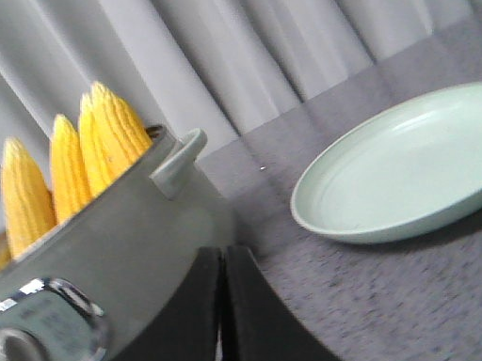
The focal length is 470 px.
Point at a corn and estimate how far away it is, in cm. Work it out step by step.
Position in the image: (69, 177)
Edge pixels: (51, 170), (84, 166)
Apparent size = sqrt((84 - 51)^2 + (170 - 166)^2) = 33 px
True size ≈ 3.5 cm
Distance from the camera = focal length * true size / apparent size = 470 * 3.5 / 33 = 49.8 cm
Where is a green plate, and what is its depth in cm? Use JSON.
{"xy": [433, 158], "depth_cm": 37.2}
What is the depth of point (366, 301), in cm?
28.9
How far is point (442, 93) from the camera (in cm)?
41.3
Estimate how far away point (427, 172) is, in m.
0.358
